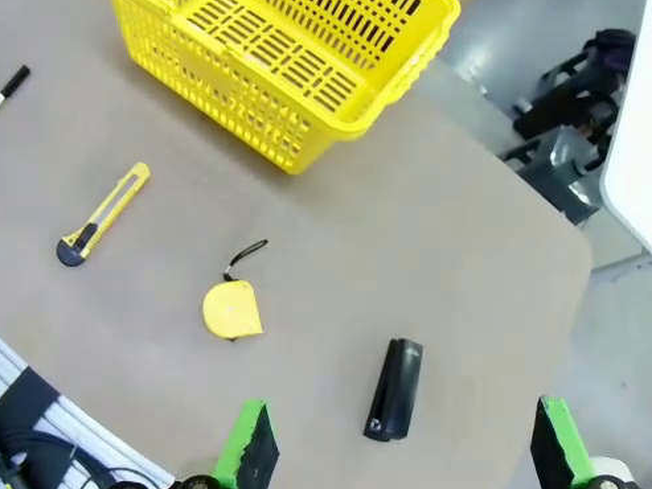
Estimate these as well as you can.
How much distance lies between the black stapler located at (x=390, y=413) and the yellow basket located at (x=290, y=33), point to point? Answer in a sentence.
The 3D distance between the black stapler located at (x=390, y=413) and the yellow basket located at (x=290, y=33) comes to 51.3 cm.
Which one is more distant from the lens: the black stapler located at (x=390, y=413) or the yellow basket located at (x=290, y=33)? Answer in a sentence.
As for the black stapler located at (x=390, y=413) and the yellow basket located at (x=290, y=33), the farther away is the yellow basket.
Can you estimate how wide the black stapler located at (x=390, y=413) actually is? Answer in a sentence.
The black stapler located at (x=390, y=413) is approximately 4.5 cm in width.
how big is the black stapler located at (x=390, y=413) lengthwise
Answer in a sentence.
In real life, the black stapler located at (x=390, y=413) is about 11.6 cm long.
